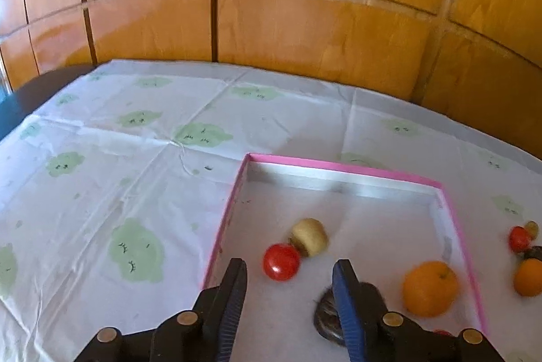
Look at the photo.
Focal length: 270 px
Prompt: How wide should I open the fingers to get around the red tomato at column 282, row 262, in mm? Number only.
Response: 24

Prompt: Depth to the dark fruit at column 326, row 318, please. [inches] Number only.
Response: 5.8

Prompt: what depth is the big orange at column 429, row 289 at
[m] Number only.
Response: 0.156

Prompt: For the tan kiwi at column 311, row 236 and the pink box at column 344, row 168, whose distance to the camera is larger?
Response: pink box

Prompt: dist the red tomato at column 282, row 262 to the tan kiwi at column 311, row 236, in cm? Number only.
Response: 2.8

